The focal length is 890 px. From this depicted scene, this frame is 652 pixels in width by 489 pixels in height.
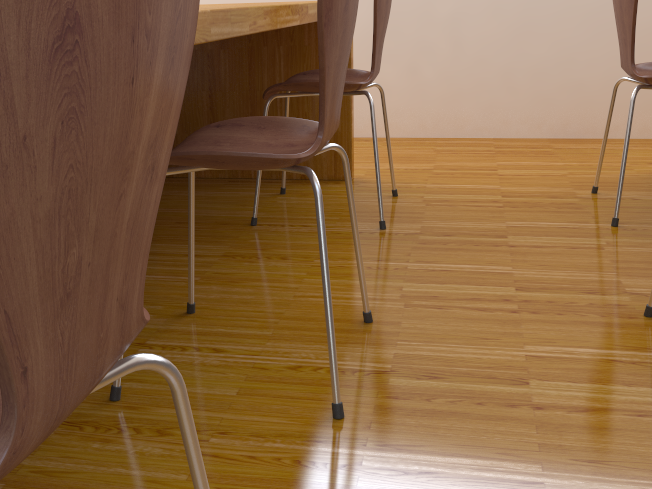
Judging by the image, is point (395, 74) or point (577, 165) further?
point (395, 74)

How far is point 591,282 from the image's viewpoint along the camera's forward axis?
197 centimetres

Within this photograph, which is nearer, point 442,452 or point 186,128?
point 442,452

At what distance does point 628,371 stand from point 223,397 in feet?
2.20

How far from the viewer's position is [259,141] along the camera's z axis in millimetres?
1579

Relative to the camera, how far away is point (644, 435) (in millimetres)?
1310

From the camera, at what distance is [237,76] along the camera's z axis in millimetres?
3020

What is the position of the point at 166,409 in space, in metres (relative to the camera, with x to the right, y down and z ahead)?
(-0.25, 0.26, 1.38)

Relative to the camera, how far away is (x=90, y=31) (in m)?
0.42

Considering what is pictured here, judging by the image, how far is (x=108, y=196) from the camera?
19.1 inches

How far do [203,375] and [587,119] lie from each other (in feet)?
9.04

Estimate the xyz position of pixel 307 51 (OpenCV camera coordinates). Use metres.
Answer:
(-0.06, -0.65, 2.96)

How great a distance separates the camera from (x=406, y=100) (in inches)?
154

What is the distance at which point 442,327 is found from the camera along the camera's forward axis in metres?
1.72

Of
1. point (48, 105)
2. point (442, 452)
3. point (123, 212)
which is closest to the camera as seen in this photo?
point (48, 105)

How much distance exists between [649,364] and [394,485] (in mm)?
598

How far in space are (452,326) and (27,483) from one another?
858 millimetres

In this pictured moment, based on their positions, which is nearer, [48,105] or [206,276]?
[48,105]

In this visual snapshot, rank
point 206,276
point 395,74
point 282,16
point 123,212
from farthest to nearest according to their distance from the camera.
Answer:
1. point 395,74
2. point 206,276
3. point 282,16
4. point 123,212

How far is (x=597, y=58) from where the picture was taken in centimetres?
374

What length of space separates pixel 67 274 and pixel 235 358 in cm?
113

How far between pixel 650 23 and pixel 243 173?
1815 mm

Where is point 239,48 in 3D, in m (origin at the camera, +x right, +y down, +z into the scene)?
(-0.30, -0.67, 2.99)
